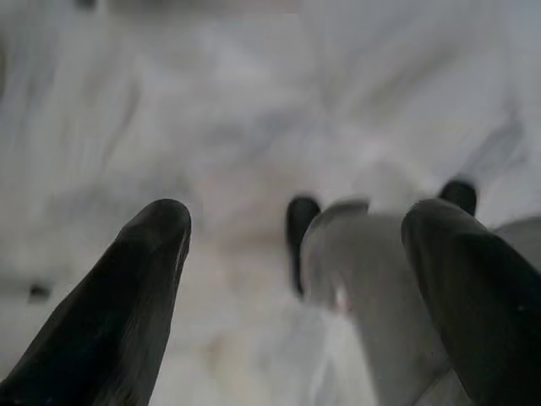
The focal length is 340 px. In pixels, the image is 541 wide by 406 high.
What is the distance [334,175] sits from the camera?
579 millimetres

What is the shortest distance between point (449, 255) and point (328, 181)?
20.06 inches

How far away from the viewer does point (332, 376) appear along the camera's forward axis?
0.62 m

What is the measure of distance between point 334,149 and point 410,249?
492mm

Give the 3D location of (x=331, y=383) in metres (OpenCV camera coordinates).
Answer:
(0.105, 0.331, 0.625)

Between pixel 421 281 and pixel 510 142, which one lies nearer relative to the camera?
pixel 421 281

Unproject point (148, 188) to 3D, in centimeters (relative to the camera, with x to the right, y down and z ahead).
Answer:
(-20.9, -2.7, 55.8)

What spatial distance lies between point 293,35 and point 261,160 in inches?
8.10

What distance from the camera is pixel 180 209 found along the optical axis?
0.10 m

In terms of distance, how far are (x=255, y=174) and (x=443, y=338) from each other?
500 mm

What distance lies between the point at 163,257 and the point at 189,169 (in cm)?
50.5

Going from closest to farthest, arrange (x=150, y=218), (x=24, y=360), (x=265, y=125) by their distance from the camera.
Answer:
1. (x=24, y=360)
2. (x=150, y=218)
3. (x=265, y=125)

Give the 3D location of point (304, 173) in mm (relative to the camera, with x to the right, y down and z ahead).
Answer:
(51, -52, 576)

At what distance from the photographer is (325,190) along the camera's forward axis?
581mm

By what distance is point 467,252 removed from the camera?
0.07 m

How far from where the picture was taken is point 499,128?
1.918 ft

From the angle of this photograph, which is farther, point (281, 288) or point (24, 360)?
point (281, 288)

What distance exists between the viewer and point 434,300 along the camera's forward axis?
8.5cm

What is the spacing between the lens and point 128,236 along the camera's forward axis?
0.07 m

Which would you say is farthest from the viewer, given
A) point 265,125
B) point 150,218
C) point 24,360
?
point 265,125

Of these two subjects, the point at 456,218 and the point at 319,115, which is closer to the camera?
the point at 456,218

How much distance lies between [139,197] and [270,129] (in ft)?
0.80

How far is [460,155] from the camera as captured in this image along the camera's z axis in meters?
0.59
